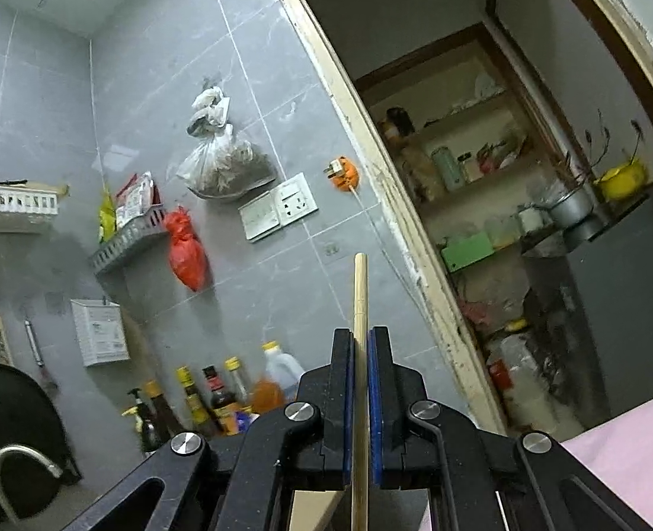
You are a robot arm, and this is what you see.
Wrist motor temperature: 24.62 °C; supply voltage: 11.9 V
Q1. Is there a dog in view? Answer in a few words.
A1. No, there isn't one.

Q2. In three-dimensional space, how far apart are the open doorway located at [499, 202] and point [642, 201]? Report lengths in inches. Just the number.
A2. 41.0

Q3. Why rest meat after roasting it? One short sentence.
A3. Resting helps the meat keep its juices when it is cut.

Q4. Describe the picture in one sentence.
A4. A black gripper holds a thin wooden stick in a kitchen with grey tiled walls, a row of bottles, hanging bags and shelves seen beyond a door frame.

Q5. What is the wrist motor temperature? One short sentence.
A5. The wrist motor temperature is 24.62 °C.

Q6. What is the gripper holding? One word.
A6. Stick

